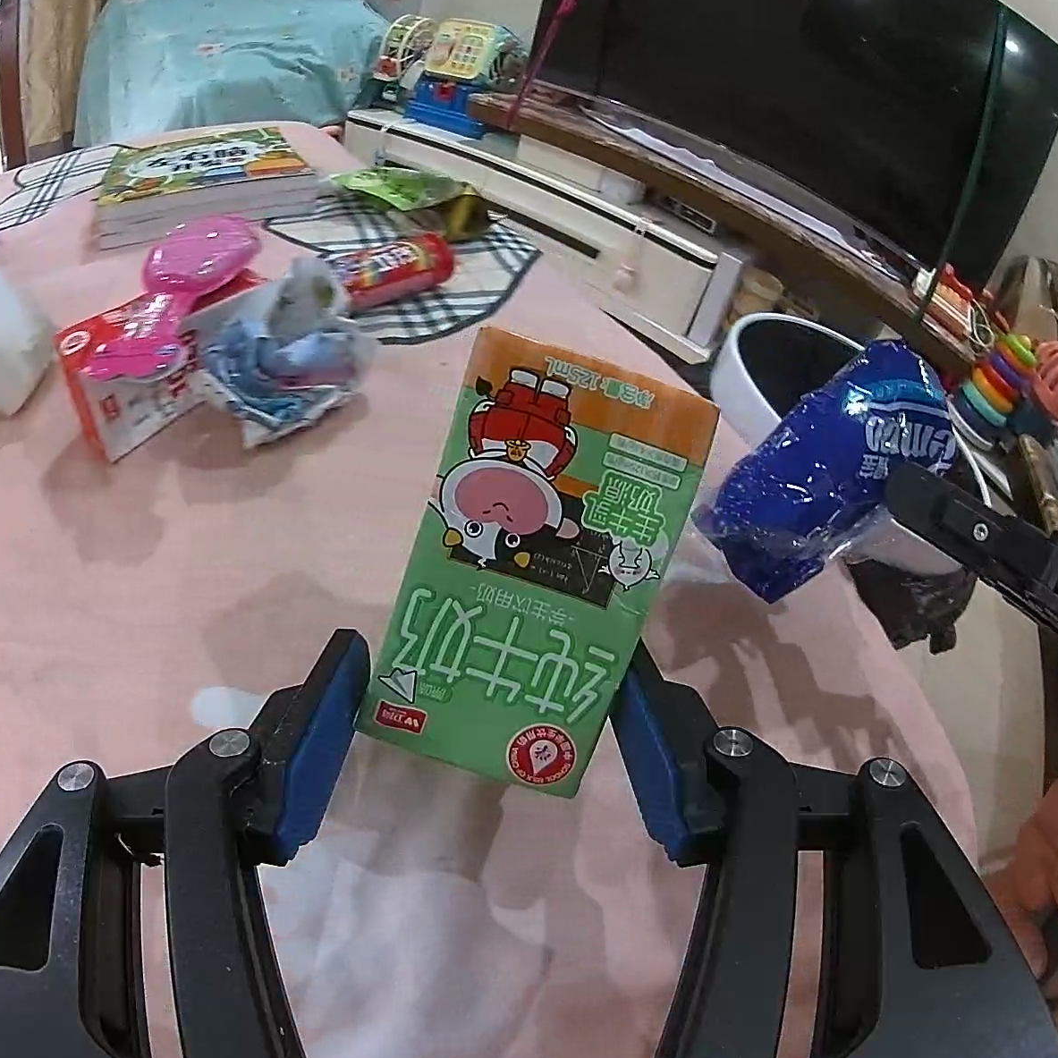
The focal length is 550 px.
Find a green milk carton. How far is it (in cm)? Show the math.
Pixel: (552, 555)
Edges: (419, 528), (651, 602)
Size in pixels = √((651 − 419)² + (602 − 528)²) = 244 px
Actual size ≈ 4.3 cm
Depth = focal length × actual size ÷ size in pixels = 550 × 4.3 ÷ 244 = 9.7 cm
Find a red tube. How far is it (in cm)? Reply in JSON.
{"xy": [399, 265], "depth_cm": 25.8}
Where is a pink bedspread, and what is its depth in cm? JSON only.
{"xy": [58, 555], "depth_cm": 14.6}
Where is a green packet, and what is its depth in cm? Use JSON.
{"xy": [409, 188], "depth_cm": 33.2}
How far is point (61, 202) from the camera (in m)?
0.32
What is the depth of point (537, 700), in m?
0.10
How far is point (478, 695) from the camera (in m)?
0.10
